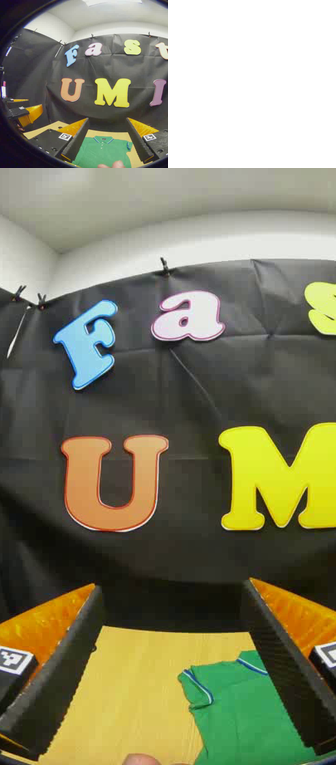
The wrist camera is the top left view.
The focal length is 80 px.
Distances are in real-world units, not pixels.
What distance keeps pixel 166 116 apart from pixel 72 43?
1875mm

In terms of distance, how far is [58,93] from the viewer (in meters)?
0.937

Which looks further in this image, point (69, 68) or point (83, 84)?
point (69, 68)

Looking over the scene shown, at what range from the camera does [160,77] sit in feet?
1.439

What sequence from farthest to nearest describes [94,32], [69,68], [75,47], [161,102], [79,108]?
[94,32], [75,47], [69,68], [79,108], [161,102]

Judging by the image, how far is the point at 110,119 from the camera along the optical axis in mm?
645

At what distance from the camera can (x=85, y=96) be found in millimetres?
802

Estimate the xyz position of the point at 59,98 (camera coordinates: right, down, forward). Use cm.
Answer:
(-32.3, 19.6, 91.7)

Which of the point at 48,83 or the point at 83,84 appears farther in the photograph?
the point at 48,83

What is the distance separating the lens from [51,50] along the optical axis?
3.641ft

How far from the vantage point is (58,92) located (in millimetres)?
942

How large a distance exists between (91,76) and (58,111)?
2.300 ft

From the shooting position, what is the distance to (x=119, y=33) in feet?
2.554

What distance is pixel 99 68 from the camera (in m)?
0.800

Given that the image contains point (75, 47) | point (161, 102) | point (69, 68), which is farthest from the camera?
point (75, 47)

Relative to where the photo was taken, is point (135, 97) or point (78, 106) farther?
point (78, 106)

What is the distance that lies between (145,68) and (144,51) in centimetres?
26.4

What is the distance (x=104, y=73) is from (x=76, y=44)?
83.6cm

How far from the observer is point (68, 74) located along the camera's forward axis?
971mm

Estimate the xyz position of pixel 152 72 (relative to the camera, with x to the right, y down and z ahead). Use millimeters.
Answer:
(661, -140, 503)

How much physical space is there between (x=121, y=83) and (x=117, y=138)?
0.633 metres

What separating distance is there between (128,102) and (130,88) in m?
0.151

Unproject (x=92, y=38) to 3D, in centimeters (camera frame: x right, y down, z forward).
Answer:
(6.4, -83.6, 100.9)
